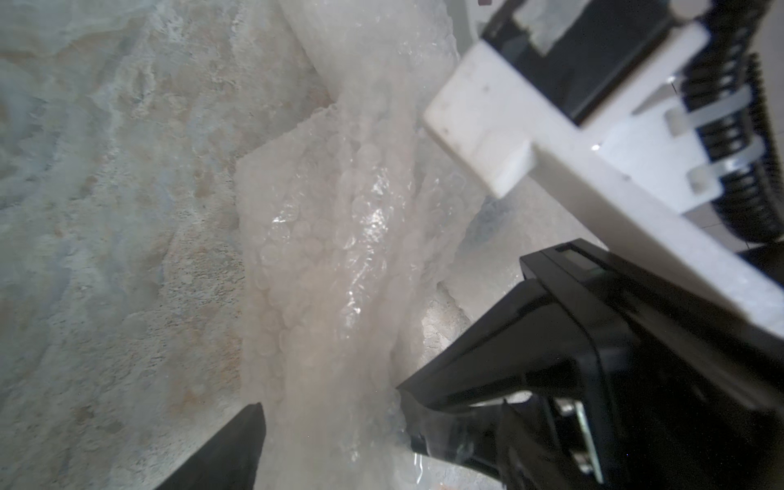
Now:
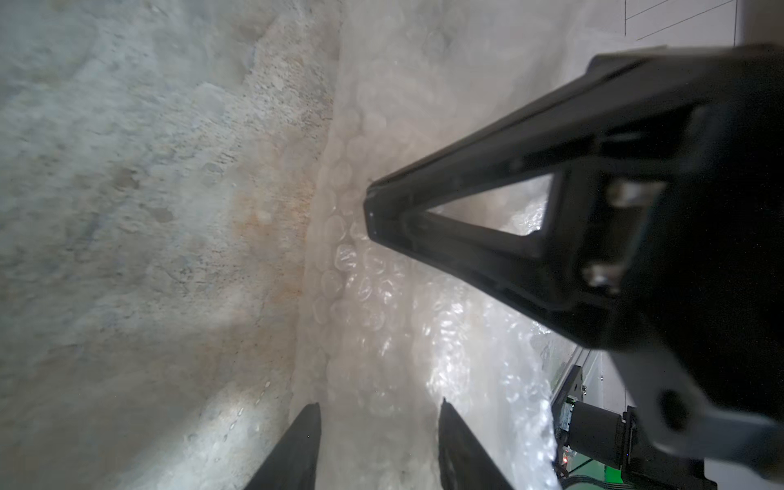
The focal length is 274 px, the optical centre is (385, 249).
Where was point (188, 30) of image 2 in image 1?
[108, 286]
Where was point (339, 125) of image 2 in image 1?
[252, 279]
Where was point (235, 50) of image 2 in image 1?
[146, 277]
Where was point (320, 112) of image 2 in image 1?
[232, 278]
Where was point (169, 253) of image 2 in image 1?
[125, 453]
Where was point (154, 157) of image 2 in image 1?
[101, 389]
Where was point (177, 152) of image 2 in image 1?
[117, 376]
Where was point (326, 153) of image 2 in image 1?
[244, 309]
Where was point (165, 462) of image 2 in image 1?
out of view
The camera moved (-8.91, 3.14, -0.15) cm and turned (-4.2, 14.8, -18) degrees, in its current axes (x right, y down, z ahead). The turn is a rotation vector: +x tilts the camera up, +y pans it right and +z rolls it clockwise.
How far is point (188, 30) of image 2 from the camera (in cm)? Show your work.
Match in image 1: (108, 286)
Lens distortion: small, but non-square pixels can throw off triangulation
Estimated depth ≈ 9.2 cm
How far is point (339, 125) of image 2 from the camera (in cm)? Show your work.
Match in image 1: (252, 279)
Lens distortion: small
Corrected for the turn = (252, 279) rotated by (4.2, -14.8, 18) degrees = (150, 200)
Parallax in x = 150 - 339 = -189 px
Pixels from centre = 150 - 385 = -235 px
Depth = (focal length * move right - pixels from centre * move ahead) / parallax = (274 * (-8.91) - (-235) * (-0.15)) / (-189) = (-2441.34 - 35.25) / (-189) = -2476.59 / (-189) = 13.1 cm
